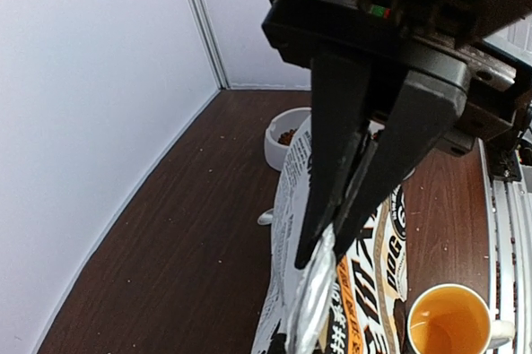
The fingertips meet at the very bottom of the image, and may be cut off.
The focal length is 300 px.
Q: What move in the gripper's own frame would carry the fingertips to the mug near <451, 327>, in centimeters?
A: Right 19.4cm, down 19.4cm and forward 15.3cm.
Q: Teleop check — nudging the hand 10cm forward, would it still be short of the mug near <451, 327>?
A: Yes.
